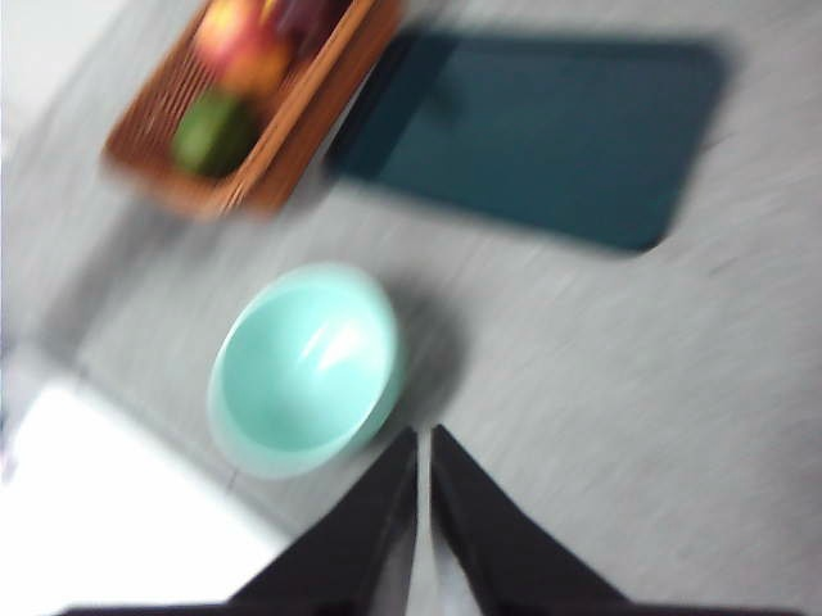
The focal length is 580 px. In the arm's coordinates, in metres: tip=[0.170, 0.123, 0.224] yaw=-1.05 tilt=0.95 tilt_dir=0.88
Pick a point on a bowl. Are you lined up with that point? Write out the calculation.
Bowl: at (306, 366)
Going straight down, the gripper lands at: (600, 548)
Offset right in the picture ≈ -0.176 m
Offset up in the picture ≈ 0.118 m
Picture right, in the arm's axes = (cos(yaw), sin(yaw)) = (cos(-1.05), sin(-1.05)) = (0.498, -0.867)
Picture up, in the arm's axes = (-sin(yaw), cos(yaw)) = (0.867, 0.498)
Move = offset right · picture right + offset up · picture up = -0.176 · (0.498, -0.867) + 0.118 · (0.867, 0.498) = (0.015, 0.211) m
Target = tip + move = (0.170, 0.123) + (0.015, 0.211) = (0.185, 0.334) m
Length of the move = √(0.015² + 0.211²) = 0.212 m
Lined up (within 0.02 m)? 0.212 ≥ 0.02, so no
